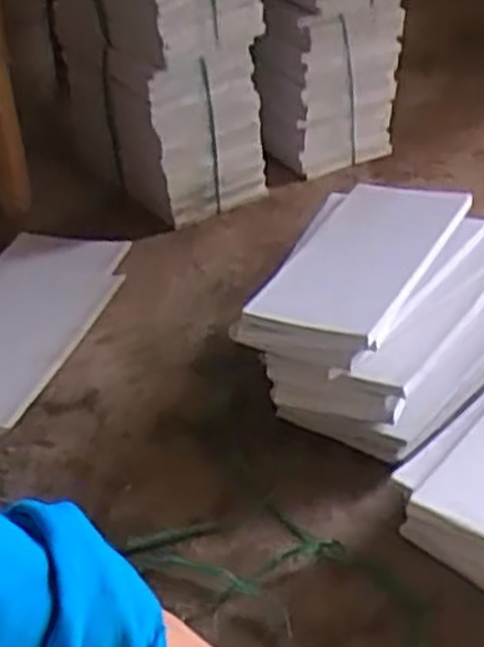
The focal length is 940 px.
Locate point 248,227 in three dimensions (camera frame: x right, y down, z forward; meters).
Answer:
(0.009, -0.133, 1.311)

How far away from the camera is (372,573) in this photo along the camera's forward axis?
0.741m

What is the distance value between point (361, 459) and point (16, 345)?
463 mm

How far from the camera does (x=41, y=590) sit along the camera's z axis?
28.3 centimetres

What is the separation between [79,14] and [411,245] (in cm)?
58.8

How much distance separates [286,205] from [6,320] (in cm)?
42.2

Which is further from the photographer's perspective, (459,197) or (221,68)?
(221,68)

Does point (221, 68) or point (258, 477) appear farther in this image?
point (221, 68)

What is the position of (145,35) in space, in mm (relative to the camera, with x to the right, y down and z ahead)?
(-118, -349, 1141)

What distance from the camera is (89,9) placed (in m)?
1.261

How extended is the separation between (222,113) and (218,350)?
13.20 inches

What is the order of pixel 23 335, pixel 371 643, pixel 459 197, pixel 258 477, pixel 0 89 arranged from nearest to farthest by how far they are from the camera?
1. pixel 371 643
2. pixel 258 477
3. pixel 459 197
4. pixel 23 335
5. pixel 0 89

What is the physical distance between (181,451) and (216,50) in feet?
1.807

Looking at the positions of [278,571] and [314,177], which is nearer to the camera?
[278,571]

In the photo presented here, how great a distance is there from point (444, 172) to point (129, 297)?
1.700 ft

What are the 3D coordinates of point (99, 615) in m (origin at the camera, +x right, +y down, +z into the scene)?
(-0.044, 0.091, 0.289)

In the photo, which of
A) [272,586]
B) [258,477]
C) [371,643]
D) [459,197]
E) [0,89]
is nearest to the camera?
[371,643]

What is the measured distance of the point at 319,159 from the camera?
138.2 centimetres

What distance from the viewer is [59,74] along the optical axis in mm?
1648

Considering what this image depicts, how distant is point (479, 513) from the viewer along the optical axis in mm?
786

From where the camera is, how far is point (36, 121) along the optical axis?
1599mm

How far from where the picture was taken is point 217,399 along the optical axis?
3.265ft

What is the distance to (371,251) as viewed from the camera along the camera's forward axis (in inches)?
42.55
